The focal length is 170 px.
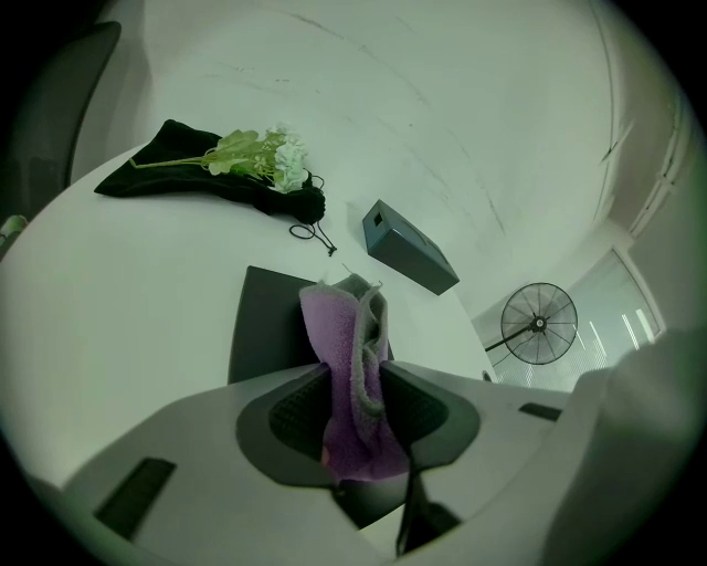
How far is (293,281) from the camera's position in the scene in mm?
155

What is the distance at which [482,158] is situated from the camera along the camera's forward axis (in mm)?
353

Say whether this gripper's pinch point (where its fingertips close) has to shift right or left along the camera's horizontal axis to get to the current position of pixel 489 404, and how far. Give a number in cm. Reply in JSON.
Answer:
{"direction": "right", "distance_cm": 4.0}

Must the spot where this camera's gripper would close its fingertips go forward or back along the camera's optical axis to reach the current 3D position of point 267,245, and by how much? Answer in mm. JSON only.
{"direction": "forward", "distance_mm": 70}

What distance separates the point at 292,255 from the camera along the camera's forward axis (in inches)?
7.63

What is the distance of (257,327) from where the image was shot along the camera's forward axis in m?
0.111

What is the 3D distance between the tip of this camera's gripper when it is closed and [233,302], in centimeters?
11.3

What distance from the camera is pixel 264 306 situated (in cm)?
12.3

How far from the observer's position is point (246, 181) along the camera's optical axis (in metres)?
0.181

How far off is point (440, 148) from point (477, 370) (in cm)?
55.4

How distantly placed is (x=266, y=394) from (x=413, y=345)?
0.216 metres

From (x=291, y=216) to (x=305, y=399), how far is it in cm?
24.6

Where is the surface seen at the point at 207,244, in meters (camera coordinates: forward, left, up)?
(0.131, 0.143, 0.037)

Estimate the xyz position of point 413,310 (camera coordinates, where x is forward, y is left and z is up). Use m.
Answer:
(0.289, -0.109, -0.050)

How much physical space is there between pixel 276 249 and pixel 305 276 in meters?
0.048

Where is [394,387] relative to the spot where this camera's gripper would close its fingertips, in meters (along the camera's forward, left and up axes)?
(-0.033, -0.014, -0.002)

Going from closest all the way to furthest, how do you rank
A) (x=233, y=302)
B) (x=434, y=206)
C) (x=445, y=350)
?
1. (x=233, y=302)
2. (x=445, y=350)
3. (x=434, y=206)

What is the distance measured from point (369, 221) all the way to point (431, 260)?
16.2cm

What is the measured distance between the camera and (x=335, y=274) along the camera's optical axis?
22.1cm

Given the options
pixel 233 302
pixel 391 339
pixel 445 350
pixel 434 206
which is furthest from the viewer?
pixel 434 206

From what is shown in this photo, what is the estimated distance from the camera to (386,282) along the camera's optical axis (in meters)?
0.289

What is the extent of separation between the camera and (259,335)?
0.108 meters

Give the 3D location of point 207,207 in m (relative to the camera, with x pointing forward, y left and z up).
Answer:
(0.152, 0.176, 0.091)

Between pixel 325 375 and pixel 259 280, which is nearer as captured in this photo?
pixel 325 375

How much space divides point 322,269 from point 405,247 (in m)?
0.174

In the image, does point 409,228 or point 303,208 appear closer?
point 303,208

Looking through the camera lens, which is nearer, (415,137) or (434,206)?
(415,137)
